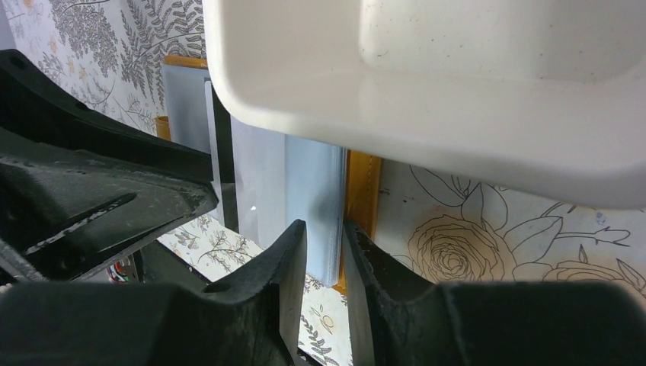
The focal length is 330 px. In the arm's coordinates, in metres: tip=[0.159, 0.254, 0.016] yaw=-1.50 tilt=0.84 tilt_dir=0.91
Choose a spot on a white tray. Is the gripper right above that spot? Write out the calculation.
White tray: at (483, 89)
Spot straight below the gripper: (325, 226)
Offset right in the image ≈ 0.061 m
Offset up in the image ≈ 0.062 m
Image right, in the arm's axes = (cos(yaw), sin(yaw)) = (cos(-1.50), sin(-1.50)) = (0.071, -0.997)
Image up, in the arm's axes = (-sin(yaw), cos(yaw)) = (0.997, 0.071)
Move = offset right × image right + offset up × image up = 0.061 × (0.071, -0.997) + 0.062 × (0.997, 0.071) = (0.066, -0.056) m
Goal = tip + move = (0.159, 0.254) + (0.066, -0.056) = (0.225, 0.198) m
Length of the move = √(0.066² + (-0.056)²) = 0.087 m
Lined up (within 0.02 m)? 0.087 ≥ 0.02, so no
